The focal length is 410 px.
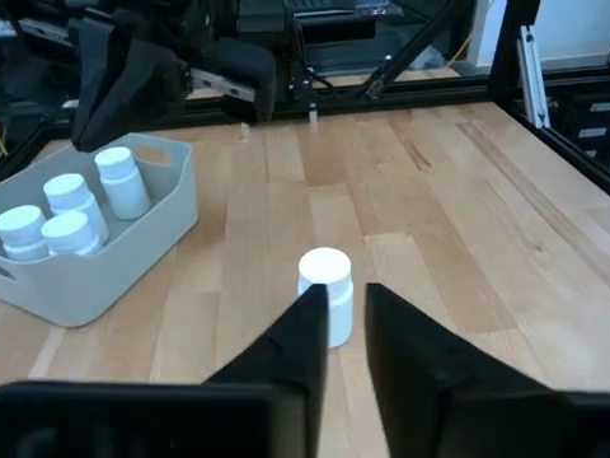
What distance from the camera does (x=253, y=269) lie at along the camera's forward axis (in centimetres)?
38.2

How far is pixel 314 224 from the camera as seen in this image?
0.432 metres

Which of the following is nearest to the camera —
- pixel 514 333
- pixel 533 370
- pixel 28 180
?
pixel 533 370

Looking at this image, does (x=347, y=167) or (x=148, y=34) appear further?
(x=347, y=167)

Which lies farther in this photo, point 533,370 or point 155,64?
point 533,370

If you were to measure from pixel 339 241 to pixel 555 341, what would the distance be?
196mm

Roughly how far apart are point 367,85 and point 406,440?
0.625m

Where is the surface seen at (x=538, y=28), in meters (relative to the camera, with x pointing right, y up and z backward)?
(0.347, 0.298, -0.618)

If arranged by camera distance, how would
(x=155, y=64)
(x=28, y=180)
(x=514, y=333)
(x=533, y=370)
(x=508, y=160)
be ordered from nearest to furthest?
(x=155, y=64), (x=533, y=370), (x=514, y=333), (x=28, y=180), (x=508, y=160)

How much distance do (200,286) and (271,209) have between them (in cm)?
12.9

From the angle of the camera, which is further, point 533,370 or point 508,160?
point 508,160

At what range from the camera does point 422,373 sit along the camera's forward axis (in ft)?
0.213

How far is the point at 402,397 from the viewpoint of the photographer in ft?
0.247

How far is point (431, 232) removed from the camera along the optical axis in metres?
0.413

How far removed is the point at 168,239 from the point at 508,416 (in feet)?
1.270

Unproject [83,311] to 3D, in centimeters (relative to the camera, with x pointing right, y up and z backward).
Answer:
(-17.8, -6.6, -32.5)

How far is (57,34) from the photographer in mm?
286

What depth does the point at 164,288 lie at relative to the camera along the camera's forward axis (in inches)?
14.42

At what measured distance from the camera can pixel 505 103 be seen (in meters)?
0.653

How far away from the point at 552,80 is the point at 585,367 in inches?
21.45

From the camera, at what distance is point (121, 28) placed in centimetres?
25.5

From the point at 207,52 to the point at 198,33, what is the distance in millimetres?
20

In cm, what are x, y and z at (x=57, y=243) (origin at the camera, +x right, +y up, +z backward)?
(-19.5, -1.2, -31.8)
